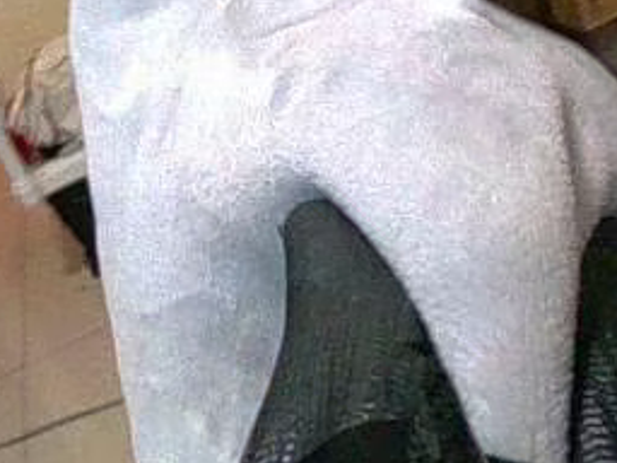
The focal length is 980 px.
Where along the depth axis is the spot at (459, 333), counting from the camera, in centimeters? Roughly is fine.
6 cm
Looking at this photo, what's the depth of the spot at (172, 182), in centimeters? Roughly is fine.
11 cm
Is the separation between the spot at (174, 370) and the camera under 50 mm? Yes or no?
No
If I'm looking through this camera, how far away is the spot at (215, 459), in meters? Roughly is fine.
0.12 m
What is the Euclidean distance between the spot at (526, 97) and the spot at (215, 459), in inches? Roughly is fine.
2 in
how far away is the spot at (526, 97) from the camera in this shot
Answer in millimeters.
80 mm
